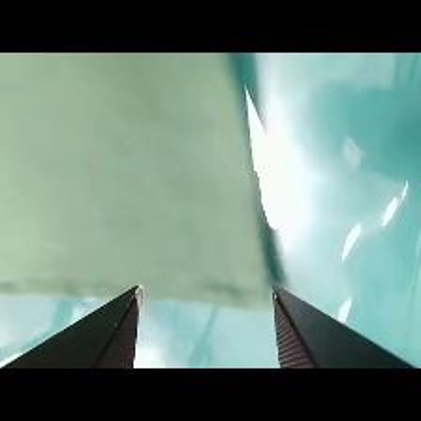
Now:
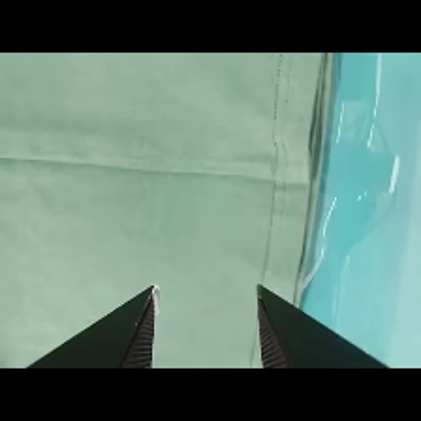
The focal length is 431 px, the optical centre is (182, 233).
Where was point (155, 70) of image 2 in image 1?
out of view
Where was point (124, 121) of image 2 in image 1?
out of view
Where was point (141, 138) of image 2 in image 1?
out of view
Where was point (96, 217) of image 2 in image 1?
out of view
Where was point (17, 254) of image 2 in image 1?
out of view
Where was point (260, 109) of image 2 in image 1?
out of view
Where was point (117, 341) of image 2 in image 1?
on the gripper
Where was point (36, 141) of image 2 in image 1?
out of view
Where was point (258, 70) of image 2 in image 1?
out of view
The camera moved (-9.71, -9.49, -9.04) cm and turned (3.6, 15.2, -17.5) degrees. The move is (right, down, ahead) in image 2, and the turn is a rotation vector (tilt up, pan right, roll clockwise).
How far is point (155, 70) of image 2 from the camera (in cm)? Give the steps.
Same point in image 1: out of view, so can't triangulate
Depth by eye ≈ 28.8 cm
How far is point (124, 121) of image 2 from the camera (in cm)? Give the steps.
Same point in image 1: out of view, so can't triangulate
Depth by eye ≈ 30.5 cm
